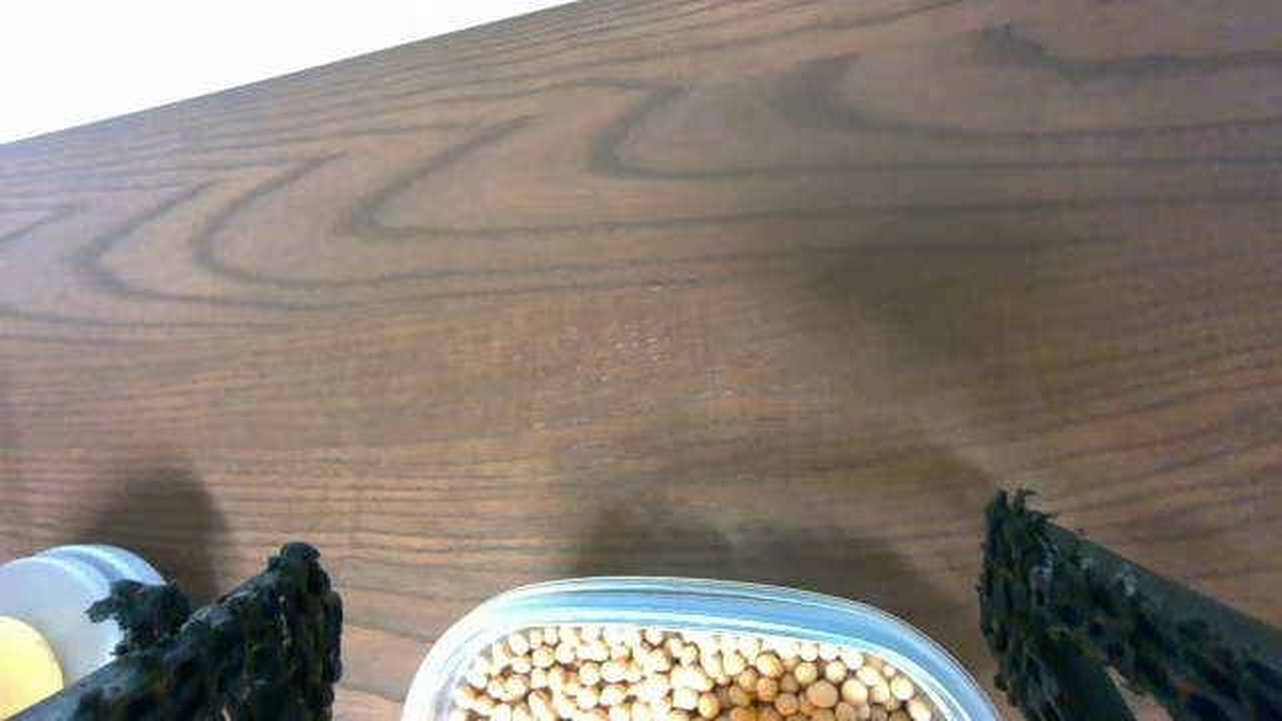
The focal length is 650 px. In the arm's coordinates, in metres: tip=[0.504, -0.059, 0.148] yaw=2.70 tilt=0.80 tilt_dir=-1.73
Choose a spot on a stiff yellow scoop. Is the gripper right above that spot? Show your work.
Stiff yellow scoop: at (37, 687)
Where the gripper would land: (724, 588)
Error right in the image ≈ -0.272 m
Error up in the image ≈ -0.041 m
Image right, in the arm's axes = (cos(yaw), sin(yaw)) = (cos(2.70), sin(2.70)) = (-0.904, 0.427)
Image up, in the arm's axes = (-sin(yaw), cos(yaw)) = (-0.427, -0.904)
Move = error right * image right + error up * image up = -0.272 * (-0.904, 0.427) + (-0.041) * (-0.427, -0.904) = (0.263, -0.079) m
New position = tip + move = (0.504, -0.059) + (0.263, -0.079) = (0.767, -0.138) m
Length of the move = sqrt(0.263^2 + (-0.079)^2) = 0.275 m
Lined up (within 0.02 m)? 0.275 >= 0.02, so no
